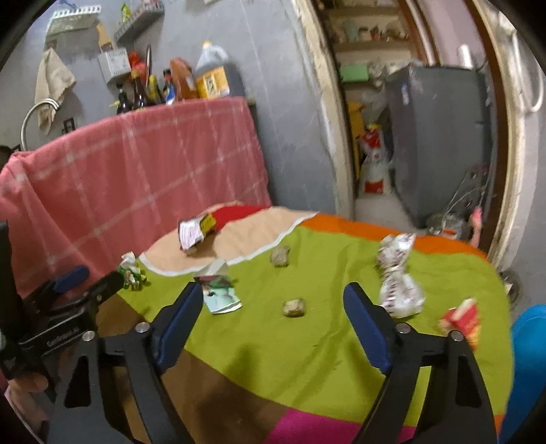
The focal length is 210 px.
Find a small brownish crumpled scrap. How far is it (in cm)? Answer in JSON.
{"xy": [293, 307], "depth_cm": 18.4}
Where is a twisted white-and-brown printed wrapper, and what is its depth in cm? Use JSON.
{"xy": [398, 283], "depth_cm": 16.3}
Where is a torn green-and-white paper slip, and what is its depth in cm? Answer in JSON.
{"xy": [220, 295], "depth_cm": 21.1}
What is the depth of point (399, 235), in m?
0.184
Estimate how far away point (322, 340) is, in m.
0.158
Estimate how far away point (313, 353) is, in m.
0.148
